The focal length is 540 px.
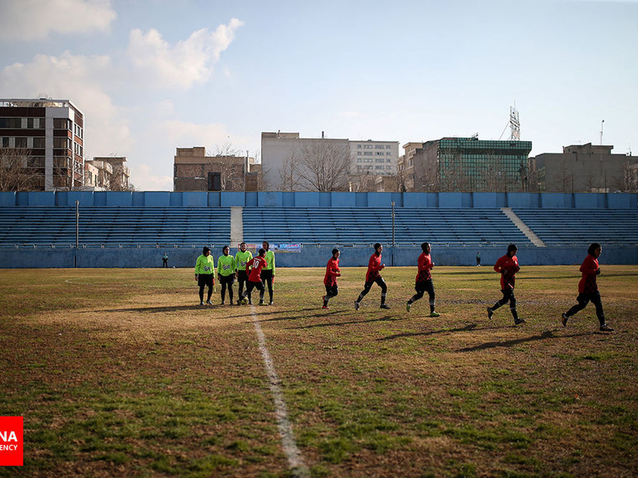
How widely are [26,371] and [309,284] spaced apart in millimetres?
17661

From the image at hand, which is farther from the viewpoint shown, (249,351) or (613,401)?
(249,351)

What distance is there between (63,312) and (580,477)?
46.4 ft

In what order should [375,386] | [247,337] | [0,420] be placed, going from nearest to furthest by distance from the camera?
1. [0,420]
2. [375,386]
3. [247,337]

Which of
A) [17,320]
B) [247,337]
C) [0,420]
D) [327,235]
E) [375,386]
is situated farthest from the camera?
[327,235]

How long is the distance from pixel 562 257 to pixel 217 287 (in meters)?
34.0

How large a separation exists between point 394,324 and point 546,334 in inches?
131

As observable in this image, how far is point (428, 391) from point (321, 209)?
48.7 meters

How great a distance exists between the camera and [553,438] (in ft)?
18.3

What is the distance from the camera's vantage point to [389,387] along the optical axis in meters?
7.35

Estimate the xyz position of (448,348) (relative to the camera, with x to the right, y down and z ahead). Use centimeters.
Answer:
(238, 203, 1002)

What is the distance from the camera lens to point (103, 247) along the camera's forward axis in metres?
42.7

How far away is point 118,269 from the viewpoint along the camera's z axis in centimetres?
3978

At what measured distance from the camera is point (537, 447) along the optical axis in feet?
17.5

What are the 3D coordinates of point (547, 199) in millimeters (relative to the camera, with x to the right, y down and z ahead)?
(24664, -4227, 58801)

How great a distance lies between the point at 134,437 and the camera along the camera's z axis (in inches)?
215

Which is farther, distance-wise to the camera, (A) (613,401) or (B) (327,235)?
(B) (327,235)

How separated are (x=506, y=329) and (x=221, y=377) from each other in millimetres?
7161

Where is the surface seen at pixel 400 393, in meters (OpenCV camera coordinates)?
(1.06, 2.02, 7.08)

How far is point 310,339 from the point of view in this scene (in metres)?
10.9

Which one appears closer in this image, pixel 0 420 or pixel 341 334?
pixel 0 420

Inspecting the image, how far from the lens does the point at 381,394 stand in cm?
703

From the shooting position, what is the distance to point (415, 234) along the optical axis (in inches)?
1986
